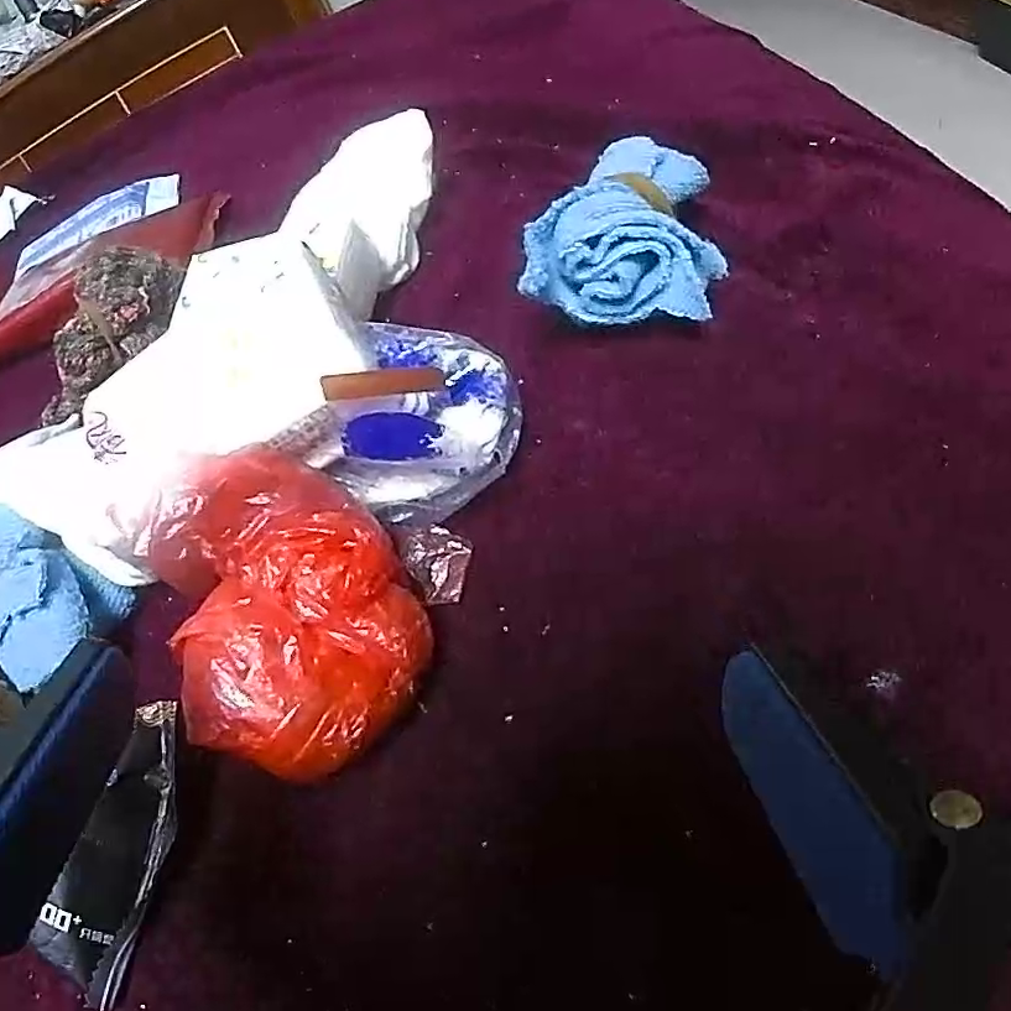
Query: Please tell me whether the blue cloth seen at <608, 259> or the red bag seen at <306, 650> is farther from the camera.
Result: The blue cloth.
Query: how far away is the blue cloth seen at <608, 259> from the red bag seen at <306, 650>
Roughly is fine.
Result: 121 millimetres.
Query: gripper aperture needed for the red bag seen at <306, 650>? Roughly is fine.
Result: 49 millimetres.
